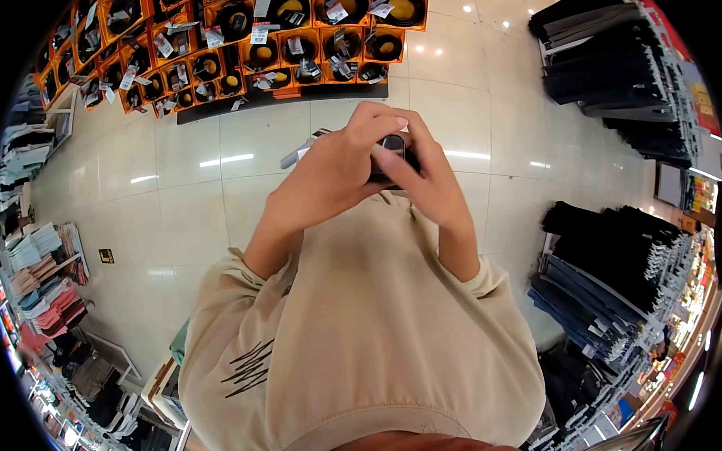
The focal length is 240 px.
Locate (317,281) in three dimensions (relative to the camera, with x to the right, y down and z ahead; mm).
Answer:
(-53, 68, 289)

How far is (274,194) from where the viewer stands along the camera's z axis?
24.3 cm

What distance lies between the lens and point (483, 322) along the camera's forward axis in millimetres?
267

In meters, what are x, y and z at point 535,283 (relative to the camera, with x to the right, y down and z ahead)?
(1.404, 0.450, 1.556)

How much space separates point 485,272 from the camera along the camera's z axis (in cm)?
36.5

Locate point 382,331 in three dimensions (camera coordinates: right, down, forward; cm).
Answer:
(2.2, 10.5, 22.6)

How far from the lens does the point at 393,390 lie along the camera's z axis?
6.58 inches

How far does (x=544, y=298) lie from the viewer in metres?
1.392

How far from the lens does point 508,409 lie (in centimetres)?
15.9

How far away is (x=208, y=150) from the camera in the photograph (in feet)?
4.421

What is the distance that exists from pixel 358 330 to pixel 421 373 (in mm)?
74

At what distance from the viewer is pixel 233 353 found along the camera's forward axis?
0.188 metres

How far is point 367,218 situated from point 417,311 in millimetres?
218

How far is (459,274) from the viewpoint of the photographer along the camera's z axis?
1.078ft

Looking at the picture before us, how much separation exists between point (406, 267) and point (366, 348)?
173 mm
